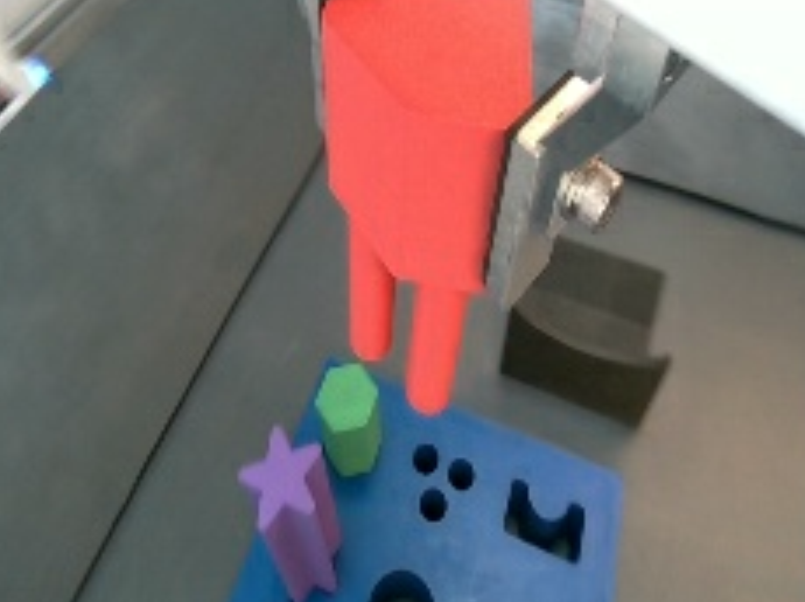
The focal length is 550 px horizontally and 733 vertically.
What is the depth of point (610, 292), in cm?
49.7
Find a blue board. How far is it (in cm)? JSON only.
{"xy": [488, 540], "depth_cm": 36.5}
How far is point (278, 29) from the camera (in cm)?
60.3
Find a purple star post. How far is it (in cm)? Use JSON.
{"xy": [299, 523], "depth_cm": 28.9}
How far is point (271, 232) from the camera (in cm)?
56.4
